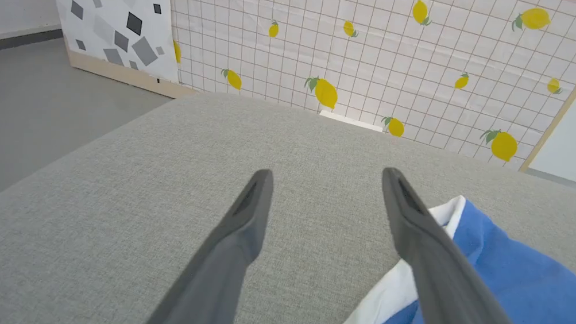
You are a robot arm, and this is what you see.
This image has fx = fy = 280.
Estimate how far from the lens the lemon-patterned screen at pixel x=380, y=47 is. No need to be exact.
Its depth is about 31 inches.
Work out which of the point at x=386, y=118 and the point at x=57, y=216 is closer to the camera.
the point at x=57, y=216
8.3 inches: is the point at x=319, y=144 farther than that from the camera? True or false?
true
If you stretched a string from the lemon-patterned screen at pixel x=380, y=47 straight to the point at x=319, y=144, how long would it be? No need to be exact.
About 23 inches.
